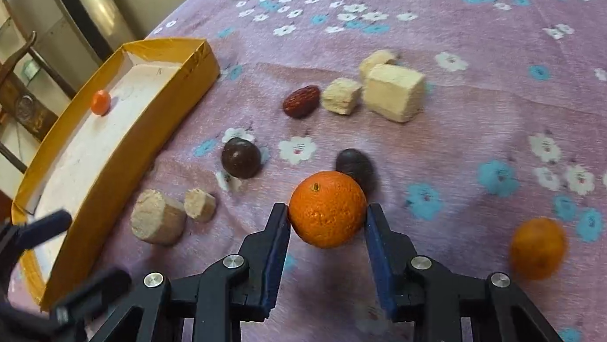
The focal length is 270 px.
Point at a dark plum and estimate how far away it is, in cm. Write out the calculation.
Location: (356, 167)
Endpoints: (339, 151), (377, 186)
Apparent size = sqrt((377 - 339)^2 + (186 - 151)^2) = 52 px
Actual size: about 2.9 cm
Distance from the camera = focal length * actual size / apparent size = 270 * 2.9 / 52 = 15.1 cm
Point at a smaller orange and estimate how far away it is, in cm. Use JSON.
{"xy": [537, 248], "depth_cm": 8.6}
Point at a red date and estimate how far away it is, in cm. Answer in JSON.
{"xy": [301, 101], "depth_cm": 18.4}
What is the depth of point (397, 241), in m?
0.09
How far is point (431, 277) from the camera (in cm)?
6.7
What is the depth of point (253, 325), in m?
0.12
